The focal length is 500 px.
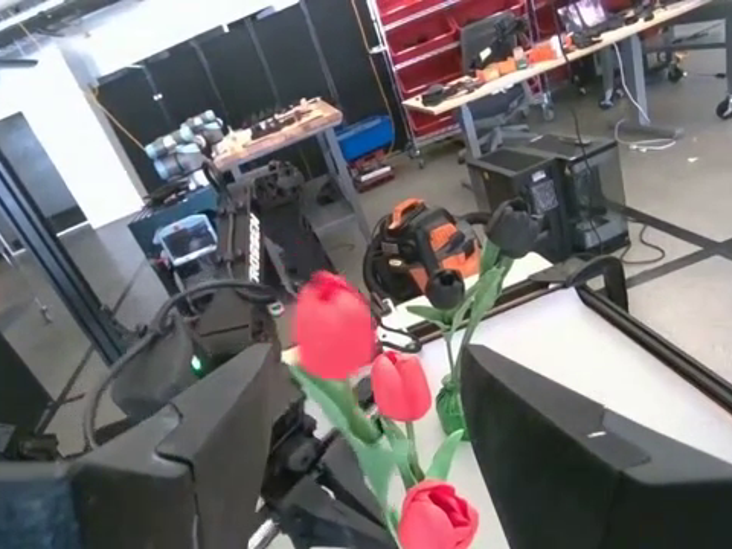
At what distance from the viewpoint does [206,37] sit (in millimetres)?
4079

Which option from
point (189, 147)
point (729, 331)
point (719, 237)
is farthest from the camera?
point (189, 147)

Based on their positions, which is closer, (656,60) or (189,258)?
(189,258)

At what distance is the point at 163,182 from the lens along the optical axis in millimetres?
2742

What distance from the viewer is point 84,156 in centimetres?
446.6

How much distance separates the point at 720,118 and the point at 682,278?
1.886m

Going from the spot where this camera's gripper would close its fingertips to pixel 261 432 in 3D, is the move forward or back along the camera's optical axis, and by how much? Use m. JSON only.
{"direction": "back", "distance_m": 0.020}

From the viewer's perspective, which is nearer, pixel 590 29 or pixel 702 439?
pixel 702 439

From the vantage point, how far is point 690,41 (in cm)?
363.7

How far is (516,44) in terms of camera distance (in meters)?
3.323

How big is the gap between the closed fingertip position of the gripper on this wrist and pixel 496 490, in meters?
0.035

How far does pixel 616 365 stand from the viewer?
687 millimetres

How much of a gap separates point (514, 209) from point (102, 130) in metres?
4.897

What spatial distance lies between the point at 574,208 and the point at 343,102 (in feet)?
8.413

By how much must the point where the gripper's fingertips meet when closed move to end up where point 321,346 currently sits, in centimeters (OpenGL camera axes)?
(-2.0, -1.0, -9.1)

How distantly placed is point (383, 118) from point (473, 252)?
8.647 feet

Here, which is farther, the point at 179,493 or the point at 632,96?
the point at 632,96

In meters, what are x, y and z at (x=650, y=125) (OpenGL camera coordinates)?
(1.988, 1.046, -3.633)

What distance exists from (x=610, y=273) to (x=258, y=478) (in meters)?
0.862

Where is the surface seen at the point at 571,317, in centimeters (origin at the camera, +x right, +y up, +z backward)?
(31.7, -6.8, -79.7)

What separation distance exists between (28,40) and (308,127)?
3359 mm

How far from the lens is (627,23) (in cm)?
313.4

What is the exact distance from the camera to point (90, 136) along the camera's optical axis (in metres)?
4.413

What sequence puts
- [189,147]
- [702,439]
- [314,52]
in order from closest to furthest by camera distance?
[702,439] < [189,147] < [314,52]

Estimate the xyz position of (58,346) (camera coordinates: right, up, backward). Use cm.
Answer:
(-235.8, -55.6, -355.3)

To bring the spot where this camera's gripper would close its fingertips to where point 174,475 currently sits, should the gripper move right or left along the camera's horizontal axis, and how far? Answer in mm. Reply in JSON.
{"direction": "left", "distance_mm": 22}

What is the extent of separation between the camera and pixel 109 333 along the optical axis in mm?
714
